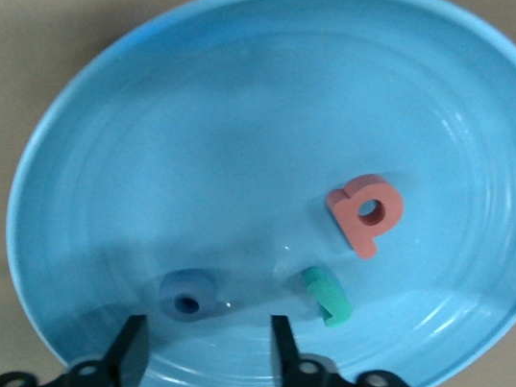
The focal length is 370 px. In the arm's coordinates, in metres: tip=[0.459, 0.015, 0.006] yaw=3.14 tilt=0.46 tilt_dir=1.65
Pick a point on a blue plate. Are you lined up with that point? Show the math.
Blue plate: pixel (193, 151)
Where the gripper would land: (208, 327)
Gap right in the picture ≈ -0.001 m
Gap up in the picture ≈ 0.084 m
Picture right, in the arm's axes = (cos(yaw), sin(yaw)) = (cos(3.14), sin(3.14)) = (-1.000, 0.002)
Picture up, in the arm's axes = (-sin(yaw), cos(yaw)) = (-0.002, -1.000)
Move = gap right * picture right + gap up * picture up = -0.001 * (-1.000, 0.002) + 0.084 * (-0.002, -1.000) = (0.001, -0.084) m
Goal = tip + move = (0.459, 0.015) + (0.001, -0.084) = (0.460, -0.069) m
Distance to move = sqrt(0.001^2 + (-0.084)^2) = 0.084 m
Lined up (within 0.02 m)? 0.084 >= 0.02, so no
